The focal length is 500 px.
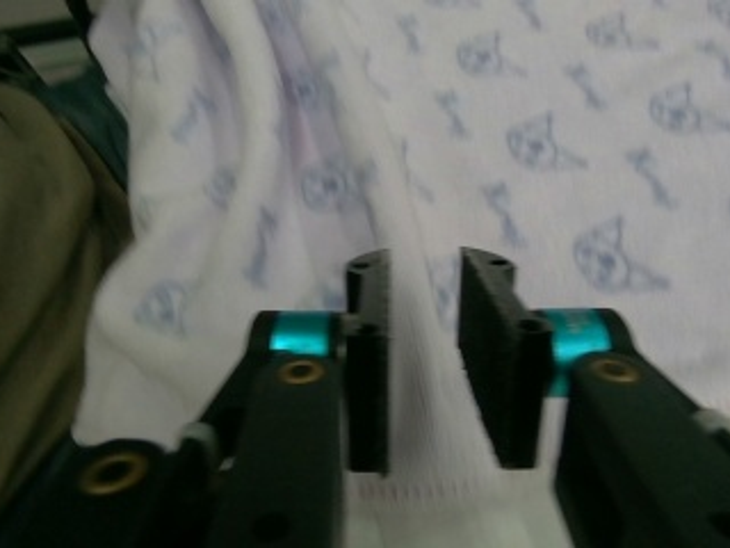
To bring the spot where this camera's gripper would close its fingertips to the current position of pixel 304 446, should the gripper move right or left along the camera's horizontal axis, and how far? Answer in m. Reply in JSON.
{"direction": "left", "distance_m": 0.018}

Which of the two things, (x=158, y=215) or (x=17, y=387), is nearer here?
(x=158, y=215)

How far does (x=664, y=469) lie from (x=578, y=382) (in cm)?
1.7

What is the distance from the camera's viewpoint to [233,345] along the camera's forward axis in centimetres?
13.5

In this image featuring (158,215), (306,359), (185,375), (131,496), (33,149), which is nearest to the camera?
(131,496)

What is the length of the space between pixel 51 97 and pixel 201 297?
29.0cm

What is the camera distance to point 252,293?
145 millimetres

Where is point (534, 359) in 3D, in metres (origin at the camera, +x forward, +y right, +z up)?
(0.075, 0.026, -0.013)

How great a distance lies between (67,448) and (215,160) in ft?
0.51

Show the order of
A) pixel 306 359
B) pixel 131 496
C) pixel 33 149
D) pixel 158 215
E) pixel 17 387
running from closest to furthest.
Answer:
pixel 131 496 → pixel 306 359 → pixel 158 215 → pixel 17 387 → pixel 33 149

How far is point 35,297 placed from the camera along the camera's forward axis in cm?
22.5

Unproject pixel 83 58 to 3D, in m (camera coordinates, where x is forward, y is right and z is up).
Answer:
(1.195, -0.677, 0.519)

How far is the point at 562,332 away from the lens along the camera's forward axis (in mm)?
79

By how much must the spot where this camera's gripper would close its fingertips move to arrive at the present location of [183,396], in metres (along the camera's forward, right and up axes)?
(0.019, -0.059, -0.026)

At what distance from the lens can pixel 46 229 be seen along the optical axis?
0.787 ft

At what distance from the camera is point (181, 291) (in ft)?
0.49

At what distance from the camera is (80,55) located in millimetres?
1196

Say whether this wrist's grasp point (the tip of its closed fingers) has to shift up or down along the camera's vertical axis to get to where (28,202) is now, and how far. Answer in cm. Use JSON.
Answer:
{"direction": "up", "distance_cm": 4.1}

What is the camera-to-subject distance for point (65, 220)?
0.25 meters

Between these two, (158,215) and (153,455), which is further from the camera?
(158,215)

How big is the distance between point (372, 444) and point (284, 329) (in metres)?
0.02

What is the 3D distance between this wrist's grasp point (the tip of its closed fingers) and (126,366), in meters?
0.09

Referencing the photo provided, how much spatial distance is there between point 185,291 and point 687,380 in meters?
0.16

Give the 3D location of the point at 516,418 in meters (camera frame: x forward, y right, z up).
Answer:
(0.078, 0.024, -0.023)

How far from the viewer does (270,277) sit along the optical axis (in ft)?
0.49

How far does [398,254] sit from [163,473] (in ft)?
0.32

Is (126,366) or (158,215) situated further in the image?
(158,215)
